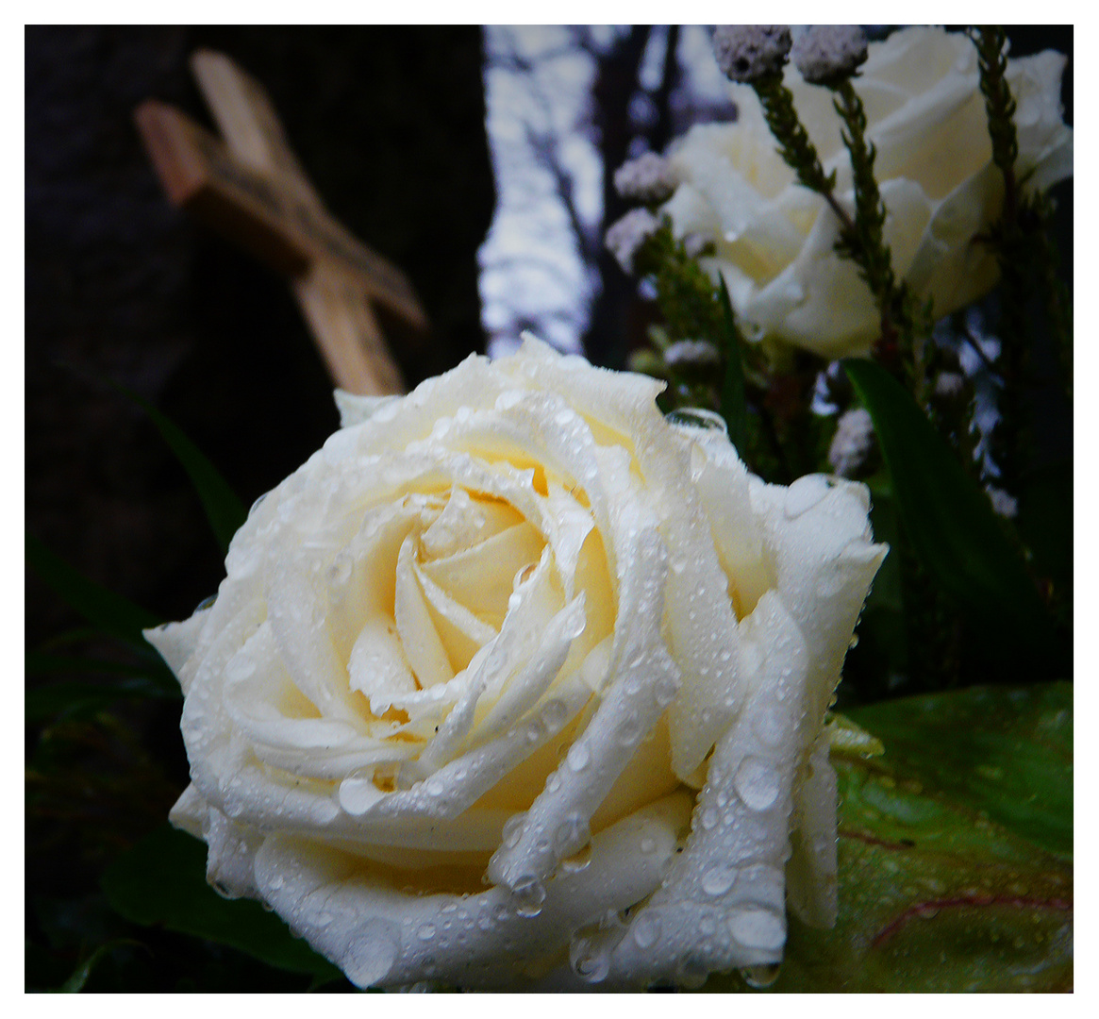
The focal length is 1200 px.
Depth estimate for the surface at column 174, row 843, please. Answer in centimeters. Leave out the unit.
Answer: 24.9
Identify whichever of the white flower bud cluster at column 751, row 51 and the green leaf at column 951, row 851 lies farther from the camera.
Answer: white flower bud cluster
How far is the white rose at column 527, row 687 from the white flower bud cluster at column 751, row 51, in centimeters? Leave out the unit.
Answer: 12.8
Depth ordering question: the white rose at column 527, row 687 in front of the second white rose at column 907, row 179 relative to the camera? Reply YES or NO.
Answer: YES
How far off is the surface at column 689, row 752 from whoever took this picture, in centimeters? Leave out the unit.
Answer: 15.8
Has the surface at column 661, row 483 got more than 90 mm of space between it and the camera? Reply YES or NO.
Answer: YES
